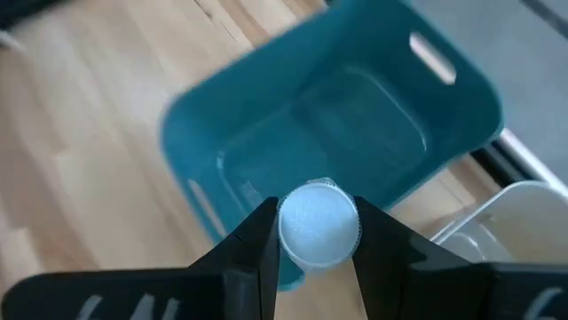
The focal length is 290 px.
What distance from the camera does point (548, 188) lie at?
0.16m

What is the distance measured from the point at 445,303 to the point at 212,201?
16.7cm

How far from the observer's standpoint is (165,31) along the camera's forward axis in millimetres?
297

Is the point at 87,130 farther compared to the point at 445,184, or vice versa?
the point at 87,130

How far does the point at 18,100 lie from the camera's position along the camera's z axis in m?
0.28

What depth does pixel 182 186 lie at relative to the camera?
0.560 feet

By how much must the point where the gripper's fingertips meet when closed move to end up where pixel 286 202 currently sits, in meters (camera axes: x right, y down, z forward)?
(-0.012, -0.005, -0.015)

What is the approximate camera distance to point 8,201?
25.2 centimetres

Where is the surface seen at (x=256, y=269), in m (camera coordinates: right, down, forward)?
(-0.007, 0.022, 0.058)

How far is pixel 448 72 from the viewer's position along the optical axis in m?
0.21

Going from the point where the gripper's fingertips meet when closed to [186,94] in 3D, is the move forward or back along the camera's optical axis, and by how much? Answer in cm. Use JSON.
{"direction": "forward", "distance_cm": 7.7}

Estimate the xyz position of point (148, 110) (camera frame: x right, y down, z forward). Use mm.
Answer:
(-134, -47, 272)

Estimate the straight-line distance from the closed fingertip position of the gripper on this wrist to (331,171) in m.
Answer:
0.14

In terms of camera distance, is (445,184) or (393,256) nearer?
(393,256)

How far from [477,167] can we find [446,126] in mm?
51

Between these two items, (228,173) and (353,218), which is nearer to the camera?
(353,218)

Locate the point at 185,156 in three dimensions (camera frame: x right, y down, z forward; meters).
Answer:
(-0.069, -0.003, 0.189)

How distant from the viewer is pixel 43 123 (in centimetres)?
27.2

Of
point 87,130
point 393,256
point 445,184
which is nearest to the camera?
point 393,256

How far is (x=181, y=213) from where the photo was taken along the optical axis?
0.24m

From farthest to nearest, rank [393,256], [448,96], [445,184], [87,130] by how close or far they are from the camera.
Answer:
[87,130]
[445,184]
[448,96]
[393,256]

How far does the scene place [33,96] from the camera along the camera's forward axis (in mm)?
281

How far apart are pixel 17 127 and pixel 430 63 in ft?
1.23

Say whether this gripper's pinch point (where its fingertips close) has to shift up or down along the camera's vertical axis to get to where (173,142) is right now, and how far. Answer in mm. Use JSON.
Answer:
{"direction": "up", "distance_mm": 30}

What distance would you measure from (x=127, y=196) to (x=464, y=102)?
28.1cm

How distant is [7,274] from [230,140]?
0.694 feet
